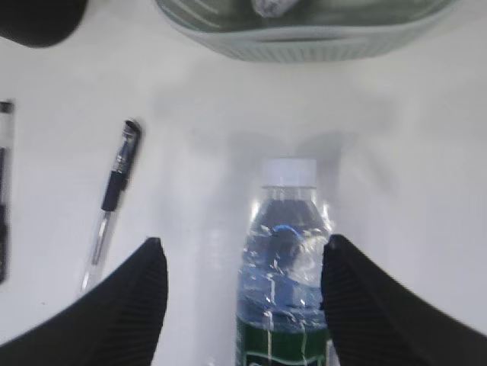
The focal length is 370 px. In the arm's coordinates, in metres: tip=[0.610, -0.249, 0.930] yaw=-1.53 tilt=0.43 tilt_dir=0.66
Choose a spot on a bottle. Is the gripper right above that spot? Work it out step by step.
Bottle: at (286, 252)
Going straight down, the gripper lands at: (281, 200)
Error right in the picture ≈ 0.004 m
Error up in the picture ≈ -0.028 m
Picture right, in the arm's axes = (cos(yaw), sin(yaw)) = (cos(-1.53), sin(-1.53)) = (0.041, -0.999)
Picture up, in the arm's axes = (-sin(yaw), cos(yaw)) = (0.999, 0.041)
Move = error right × picture right + error up × picture up = 0.004 × (0.041, -0.999) + (-0.028) × (0.999, 0.041) = (-0.028, -0.005) m
New position = tip + move = (0.610, -0.249) + (-0.028, -0.005) = (0.582, -0.254) m
Distance to move = √((-0.028)² + (-0.005)²) = 0.028 m
Lined up (within 0.02 m)? 0.028 ≥ 0.02, so no
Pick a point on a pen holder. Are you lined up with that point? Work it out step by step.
Pen holder: at (39, 19)
Going straight down, the gripper lands at: (281, 200)
Error right in the picture ≈ -0.174 m
Error up in the picture ≈ 0.118 m
Picture right, in the arm's axes = (cos(yaw), sin(yaw)) = (cos(-1.53), sin(-1.53)) = (0.041, -0.999)
Picture up, in the arm's axes = (-sin(yaw), cos(yaw)) = (0.999, 0.041)
Move = error right × picture right + error up × picture up = -0.174 × (0.041, -0.999) + 0.118 × (0.999, 0.041) = (0.111, 0.179) m
New position = tip + move = (0.610, -0.249) + (0.111, 0.179) = (0.721, -0.070) m
Distance to move = √(0.111² + 0.179²) = 0.211 m
Lined up (within 0.02 m)? 0.211 ≥ 0.02, so no
